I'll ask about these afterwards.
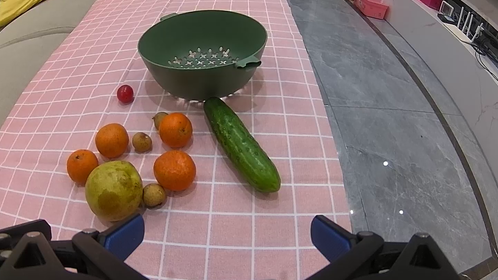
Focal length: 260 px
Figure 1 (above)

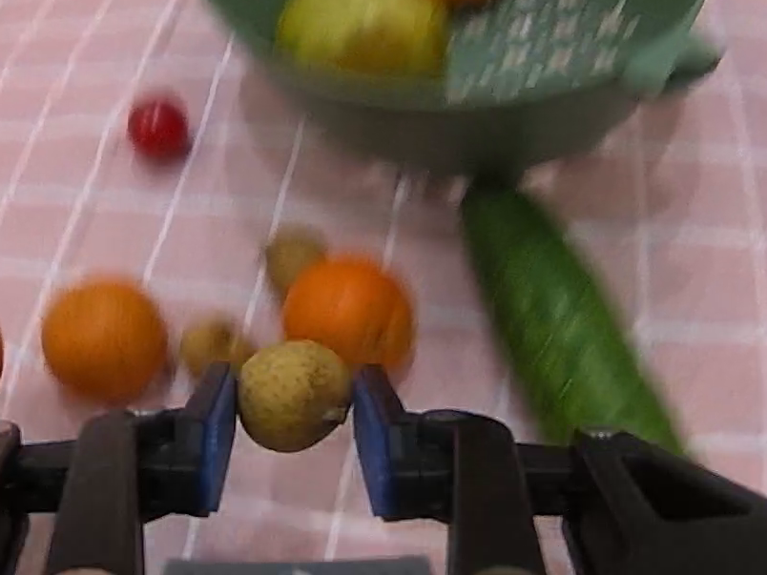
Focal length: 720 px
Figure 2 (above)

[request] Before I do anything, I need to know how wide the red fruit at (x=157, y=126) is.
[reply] About 2.7 cm
